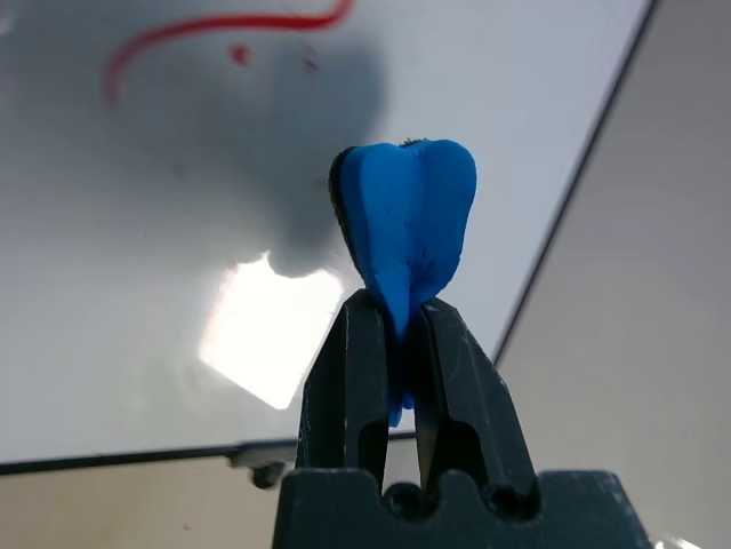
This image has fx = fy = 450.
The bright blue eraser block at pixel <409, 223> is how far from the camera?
approx. 11.0cm
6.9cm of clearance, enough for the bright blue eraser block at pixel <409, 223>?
yep
